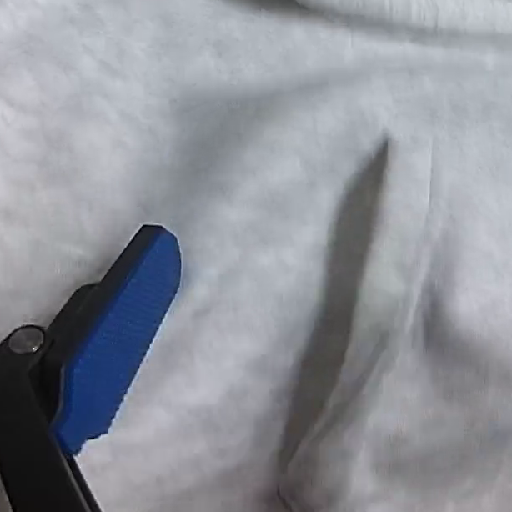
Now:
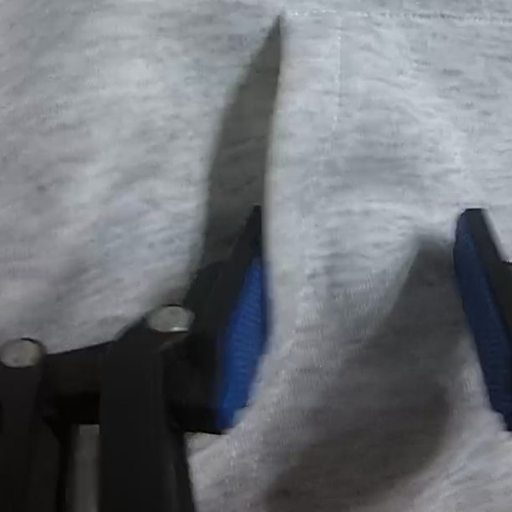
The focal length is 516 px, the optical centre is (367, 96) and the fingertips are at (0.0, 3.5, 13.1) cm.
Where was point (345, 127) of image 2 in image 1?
[433, 236]
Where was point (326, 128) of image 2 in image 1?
[419, 236]
